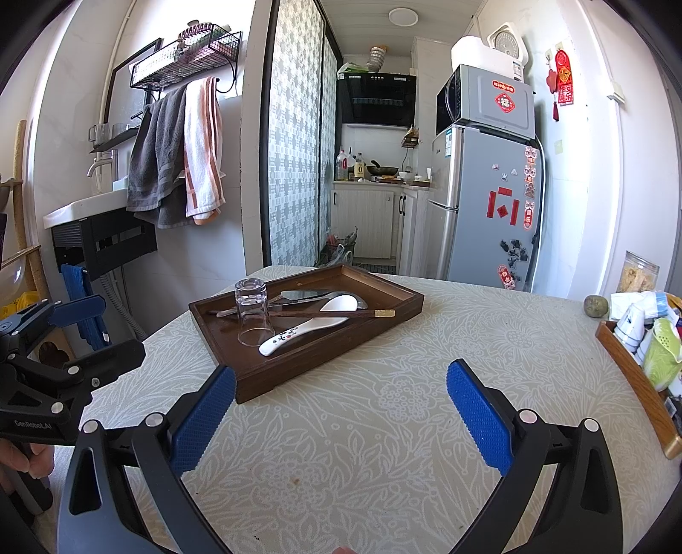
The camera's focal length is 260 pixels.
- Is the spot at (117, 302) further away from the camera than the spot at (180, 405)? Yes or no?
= Yes
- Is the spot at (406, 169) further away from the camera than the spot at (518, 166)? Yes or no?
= Yes
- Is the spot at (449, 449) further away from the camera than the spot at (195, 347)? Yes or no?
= No
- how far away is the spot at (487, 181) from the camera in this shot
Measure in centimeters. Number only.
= 76.7
